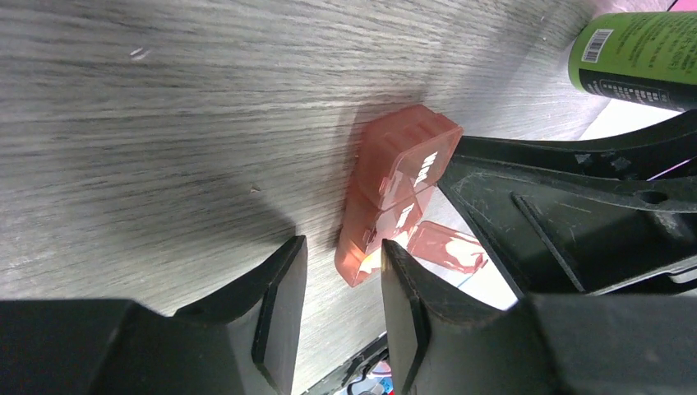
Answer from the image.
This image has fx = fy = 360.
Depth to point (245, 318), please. around 6cm
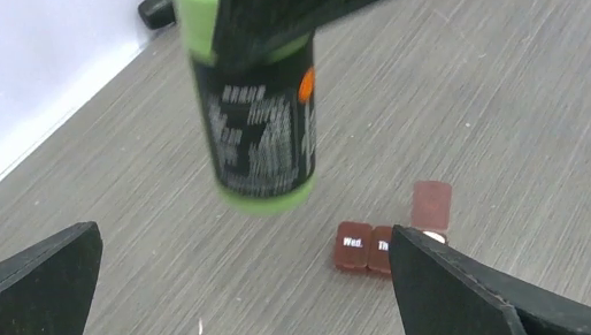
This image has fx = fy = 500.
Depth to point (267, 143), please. around 20cm
